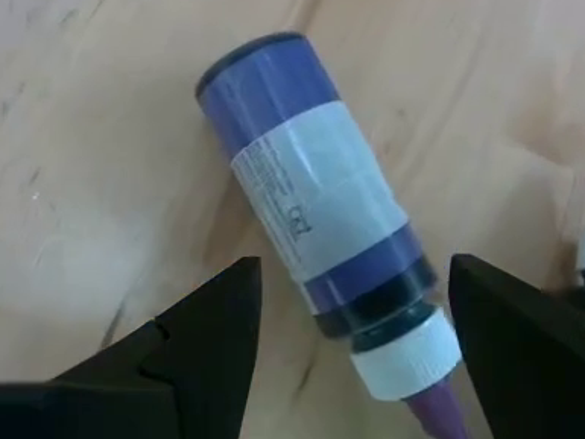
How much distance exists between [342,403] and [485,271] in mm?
72

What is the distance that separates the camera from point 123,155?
0.147m

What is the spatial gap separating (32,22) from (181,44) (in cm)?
4.3

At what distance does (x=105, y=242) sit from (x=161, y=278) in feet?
0.062

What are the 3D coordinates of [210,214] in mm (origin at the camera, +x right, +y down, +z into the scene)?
(-24, -1, 148)

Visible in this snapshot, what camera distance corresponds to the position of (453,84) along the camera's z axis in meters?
0.166

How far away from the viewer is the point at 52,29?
0.148m

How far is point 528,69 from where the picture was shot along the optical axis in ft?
0.562

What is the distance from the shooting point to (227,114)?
125 mm

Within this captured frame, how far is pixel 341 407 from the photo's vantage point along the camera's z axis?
0.146 m

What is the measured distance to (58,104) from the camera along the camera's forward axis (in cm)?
14.6

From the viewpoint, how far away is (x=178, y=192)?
0.483ft

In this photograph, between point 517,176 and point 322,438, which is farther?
point 517,176

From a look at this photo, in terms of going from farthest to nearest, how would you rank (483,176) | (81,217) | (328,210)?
(483,176) → (81,217) → (328,210)

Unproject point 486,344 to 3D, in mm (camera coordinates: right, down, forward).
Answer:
(35, 22, 87)

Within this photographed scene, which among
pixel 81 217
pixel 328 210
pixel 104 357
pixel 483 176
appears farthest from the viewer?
pixel 483 176

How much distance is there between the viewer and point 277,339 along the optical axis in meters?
0.146

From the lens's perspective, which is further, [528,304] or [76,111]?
[76,111]

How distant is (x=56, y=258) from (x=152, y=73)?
2.38 inches

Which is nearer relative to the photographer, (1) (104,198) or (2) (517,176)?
(1) (104,198)

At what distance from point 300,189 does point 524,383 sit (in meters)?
0.065

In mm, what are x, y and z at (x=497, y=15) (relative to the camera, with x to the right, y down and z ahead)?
(75, -74, 172)

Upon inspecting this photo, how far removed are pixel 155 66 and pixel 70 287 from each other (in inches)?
2.73
